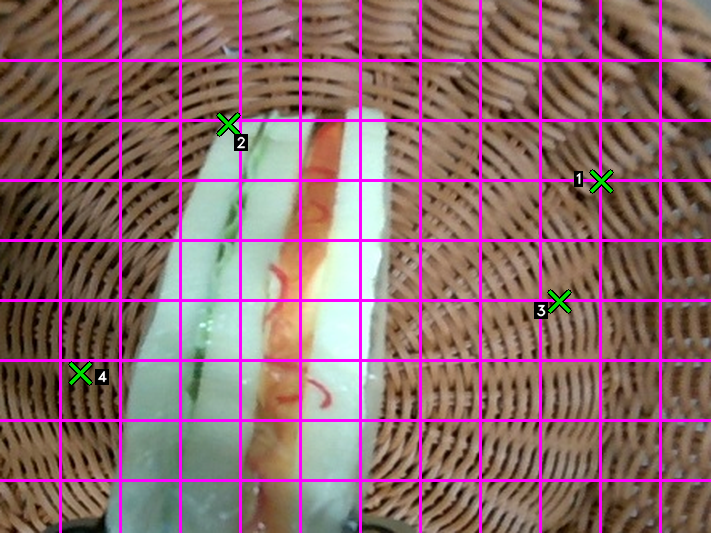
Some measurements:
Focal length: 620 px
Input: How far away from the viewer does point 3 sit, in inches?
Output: 8.2 inches.
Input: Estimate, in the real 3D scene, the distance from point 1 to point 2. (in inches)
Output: 4.5 inches.
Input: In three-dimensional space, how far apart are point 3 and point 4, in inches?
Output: 6.3 inches.
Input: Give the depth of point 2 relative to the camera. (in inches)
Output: 7.2 inches.
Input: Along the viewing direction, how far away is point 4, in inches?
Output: 7.9 inches.
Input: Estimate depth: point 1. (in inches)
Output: 7.7 inches.
